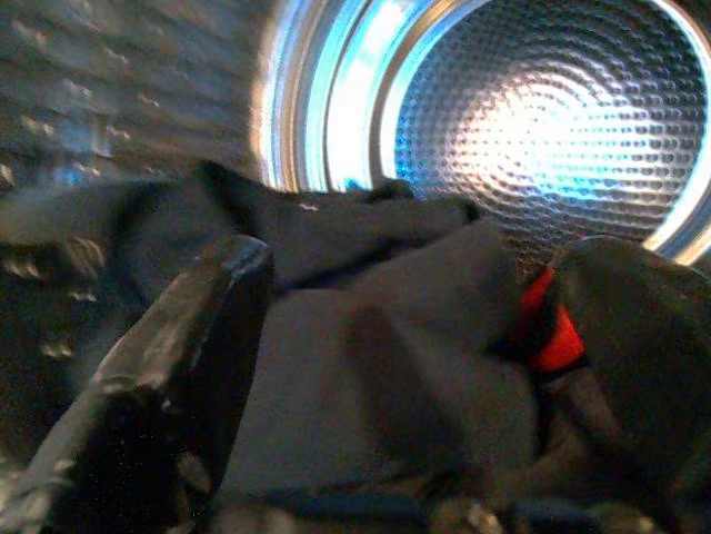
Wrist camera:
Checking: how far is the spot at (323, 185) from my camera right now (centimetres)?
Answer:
58.3 centimetres
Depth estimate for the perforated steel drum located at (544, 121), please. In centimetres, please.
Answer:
48.4 centimetres
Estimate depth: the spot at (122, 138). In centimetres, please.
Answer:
42.4 centimetres
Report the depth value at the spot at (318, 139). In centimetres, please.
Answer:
57.3 centimetres
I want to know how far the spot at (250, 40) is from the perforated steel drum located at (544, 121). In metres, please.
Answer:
0.338 metres
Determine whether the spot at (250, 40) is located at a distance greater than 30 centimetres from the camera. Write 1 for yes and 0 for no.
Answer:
1
